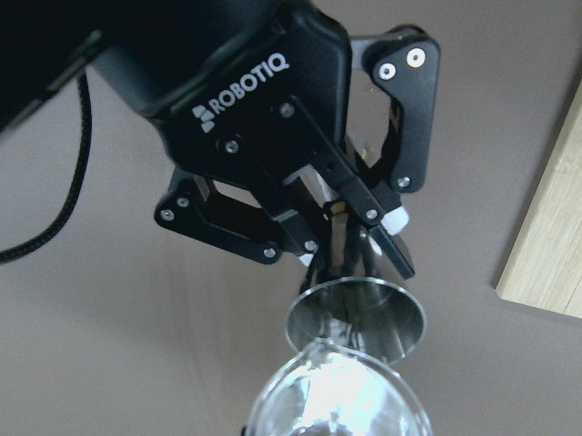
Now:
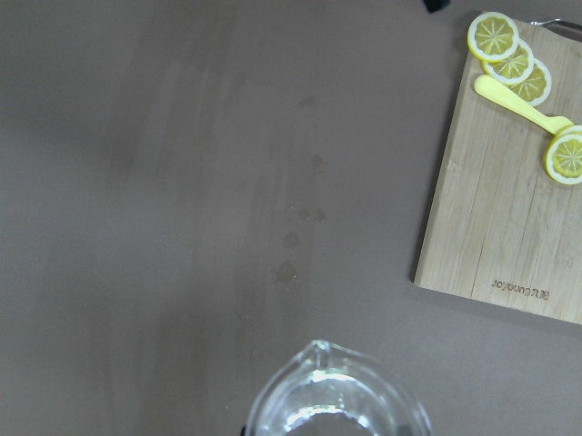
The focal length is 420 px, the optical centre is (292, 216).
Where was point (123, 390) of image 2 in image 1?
[208, 360]
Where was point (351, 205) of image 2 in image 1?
[427, 207]
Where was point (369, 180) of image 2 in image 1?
[451, 178]
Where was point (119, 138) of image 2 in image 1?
hidden
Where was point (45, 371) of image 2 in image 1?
[143, 341]
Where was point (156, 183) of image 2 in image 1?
hidden
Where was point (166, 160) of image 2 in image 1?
hidden
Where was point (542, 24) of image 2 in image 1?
out of view
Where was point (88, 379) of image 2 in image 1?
[179, 349]
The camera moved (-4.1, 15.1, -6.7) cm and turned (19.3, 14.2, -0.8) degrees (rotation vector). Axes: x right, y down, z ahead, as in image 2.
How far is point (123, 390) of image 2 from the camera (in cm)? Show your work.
Match in image 1: (208, 360)
Lens distortion: small
Without the rotation = (208, 360) rotated by (-19.3, -14.2, 0.8) degrees = (54, 572)
Shift in y = 572 - 390 = 182 px
Pixels from centre = 572 - 216 = 356 px
Depth = (focal length × move down - pixels from centre × move ahead) / shift = (420 × 15.1 - 356 × (-6.7)) / 182 = (6342 - (-2385.2)) / 182 = 8727.2 / 182 = 48.0 cm
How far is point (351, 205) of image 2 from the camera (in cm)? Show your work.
Match in image 1: (427, 207)
Lens distortion: small
Without the rotation = (427, 207) rotated by (-19.3, -14.2, 0.8) degrees = (321, 352)
Shift in y = 352 - 205 = 147 px
Pixels from centre = 352 - 216 = 136 px
Depth = (focal length × move down - pixels from centre × move ahead) / shift = (420 × 15.1 - 136 × (-6.7)) / 147 = (6342 - (-911.2)) / 147 = 7253.2 / 147 = 49.3 cm
